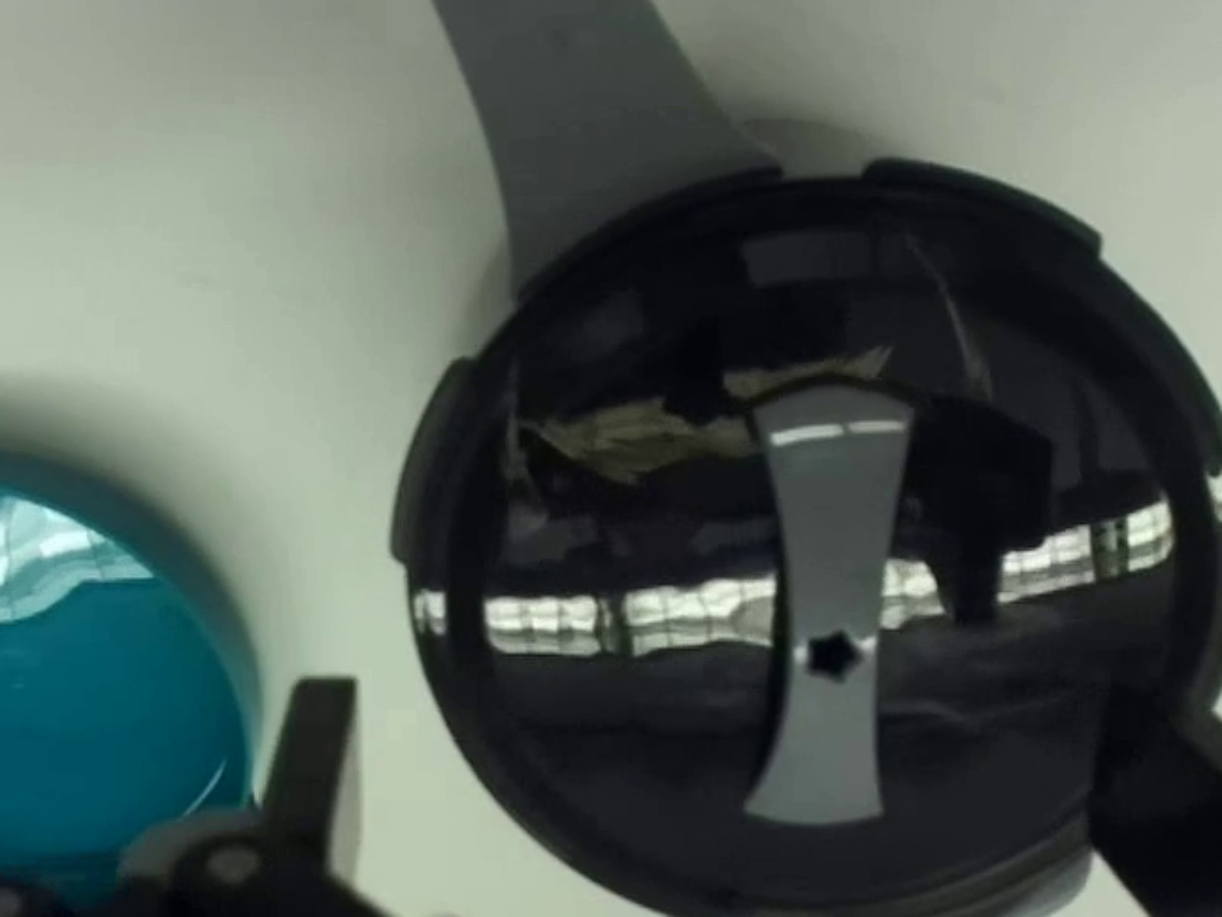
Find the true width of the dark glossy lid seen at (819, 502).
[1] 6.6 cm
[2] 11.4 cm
2
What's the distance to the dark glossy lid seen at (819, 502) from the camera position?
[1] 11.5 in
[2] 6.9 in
2
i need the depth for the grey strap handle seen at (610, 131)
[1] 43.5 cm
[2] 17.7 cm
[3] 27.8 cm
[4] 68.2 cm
2
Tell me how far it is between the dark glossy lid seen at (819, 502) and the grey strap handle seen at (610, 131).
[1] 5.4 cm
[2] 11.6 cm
1
